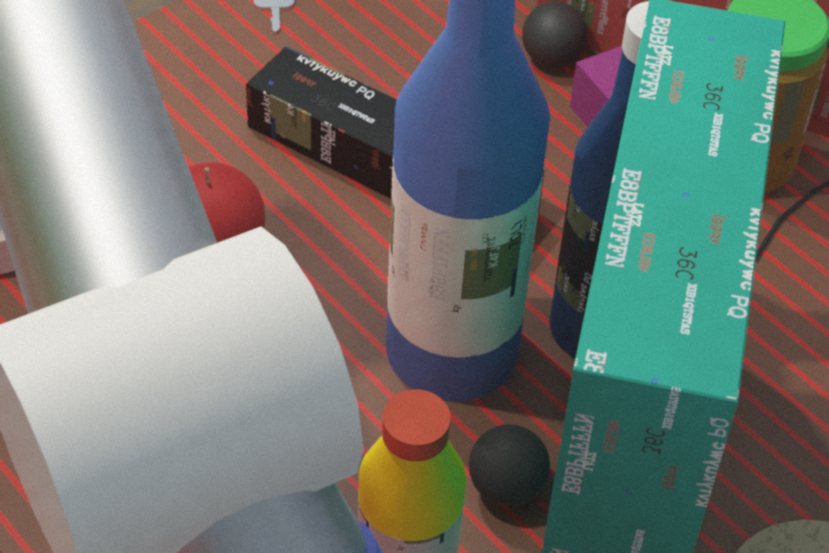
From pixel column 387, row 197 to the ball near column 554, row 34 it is sixteen centimetres.
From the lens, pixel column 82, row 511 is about forty-seven centimetres away.
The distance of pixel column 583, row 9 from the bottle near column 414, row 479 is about forty-six centimetres.
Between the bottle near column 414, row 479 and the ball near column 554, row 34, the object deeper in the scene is the ball.
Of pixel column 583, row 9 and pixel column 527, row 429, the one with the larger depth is pixel column 583, row 9.
